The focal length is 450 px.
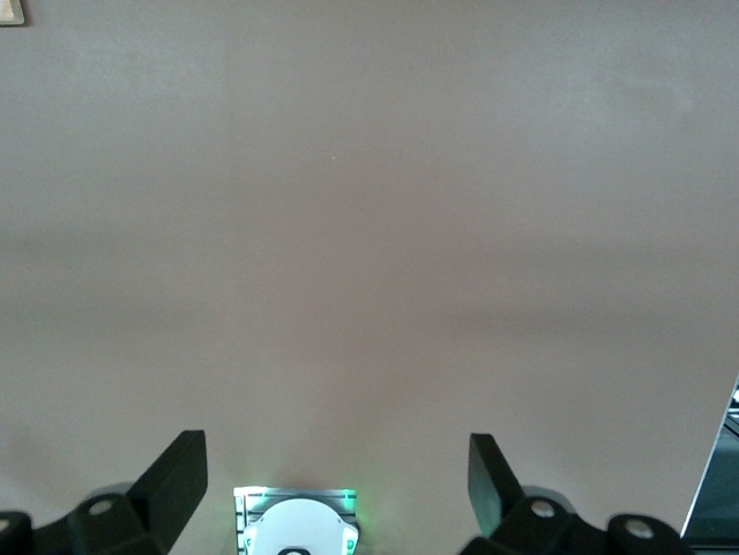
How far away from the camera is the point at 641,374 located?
0.67 m

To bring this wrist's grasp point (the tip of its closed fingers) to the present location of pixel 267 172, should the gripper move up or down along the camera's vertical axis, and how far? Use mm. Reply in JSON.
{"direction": "up", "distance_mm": 194}

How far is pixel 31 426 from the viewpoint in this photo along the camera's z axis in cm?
66.7

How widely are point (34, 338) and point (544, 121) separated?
747 mm

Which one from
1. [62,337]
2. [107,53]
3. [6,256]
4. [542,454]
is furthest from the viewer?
[542,454]

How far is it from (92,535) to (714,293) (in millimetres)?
769

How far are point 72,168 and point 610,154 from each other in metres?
0.68

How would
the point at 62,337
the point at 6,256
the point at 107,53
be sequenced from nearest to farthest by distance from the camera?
1. the point at 107,53
2. the point at 6,256
3. the point at 62,337

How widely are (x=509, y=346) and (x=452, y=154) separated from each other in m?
0.29

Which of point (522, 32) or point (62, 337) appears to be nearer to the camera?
point (522, 32)

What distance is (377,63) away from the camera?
1.724 feet

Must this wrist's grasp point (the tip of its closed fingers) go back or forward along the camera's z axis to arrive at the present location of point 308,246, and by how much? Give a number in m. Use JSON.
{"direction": "forward", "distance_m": 0.429}

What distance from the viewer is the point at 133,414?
26.23 inches

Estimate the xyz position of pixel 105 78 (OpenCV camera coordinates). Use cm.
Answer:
(-31.4, -23.7, 52.1)

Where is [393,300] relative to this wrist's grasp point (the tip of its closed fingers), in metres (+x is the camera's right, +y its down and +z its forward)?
(0.039, -0.031, 0.457)

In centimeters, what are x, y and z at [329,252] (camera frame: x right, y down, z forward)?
(-5.7, -3.6, 59.7)

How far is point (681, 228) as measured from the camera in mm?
601

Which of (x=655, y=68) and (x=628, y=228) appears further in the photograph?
(x=628, y=228)

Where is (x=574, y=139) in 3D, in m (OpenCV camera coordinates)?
(0.255, -0.176, 0.560)

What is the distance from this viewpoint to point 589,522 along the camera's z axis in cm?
76.0

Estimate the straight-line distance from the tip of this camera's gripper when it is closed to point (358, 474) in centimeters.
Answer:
60.5

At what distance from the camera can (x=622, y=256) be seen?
611 mm

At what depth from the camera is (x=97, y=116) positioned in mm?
534

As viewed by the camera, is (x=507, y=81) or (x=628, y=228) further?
(x=628, y=228)

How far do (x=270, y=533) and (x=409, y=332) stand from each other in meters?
0.38

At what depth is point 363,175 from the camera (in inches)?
22.29

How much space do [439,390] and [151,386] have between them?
1.393ft
